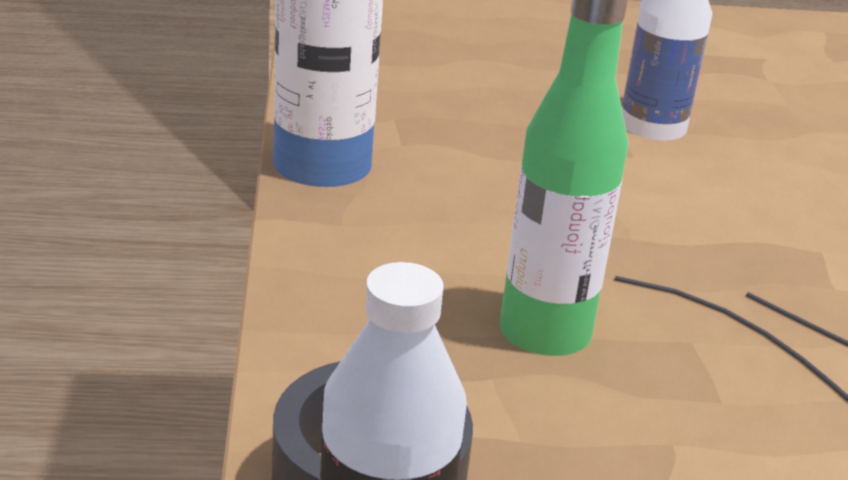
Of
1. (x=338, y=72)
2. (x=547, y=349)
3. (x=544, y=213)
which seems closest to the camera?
(x=544, y=213)

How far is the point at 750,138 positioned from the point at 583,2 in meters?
0.432

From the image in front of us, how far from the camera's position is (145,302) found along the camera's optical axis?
202.3 centimetres

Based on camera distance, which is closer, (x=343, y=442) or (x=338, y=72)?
(x=343, y=442)

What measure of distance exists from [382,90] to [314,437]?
1.544 feet

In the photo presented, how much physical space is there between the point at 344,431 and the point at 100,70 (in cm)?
239.6

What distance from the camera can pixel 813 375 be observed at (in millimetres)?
771

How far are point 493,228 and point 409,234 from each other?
0.206ft

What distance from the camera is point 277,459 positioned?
616mm

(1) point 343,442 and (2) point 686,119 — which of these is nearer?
(1) point 343,442

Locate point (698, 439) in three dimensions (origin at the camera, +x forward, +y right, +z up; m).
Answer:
(0.711, 0.158, -0.115)

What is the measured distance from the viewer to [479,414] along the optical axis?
714 mm

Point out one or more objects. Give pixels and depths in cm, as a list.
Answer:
- bottle [568, 191]: 70.4 cm

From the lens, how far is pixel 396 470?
1.636ft

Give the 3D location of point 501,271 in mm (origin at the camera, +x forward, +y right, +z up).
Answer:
(843, 53, -22)

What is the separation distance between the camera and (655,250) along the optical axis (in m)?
0.882

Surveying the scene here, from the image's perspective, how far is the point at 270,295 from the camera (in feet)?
2.617

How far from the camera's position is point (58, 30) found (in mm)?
2912
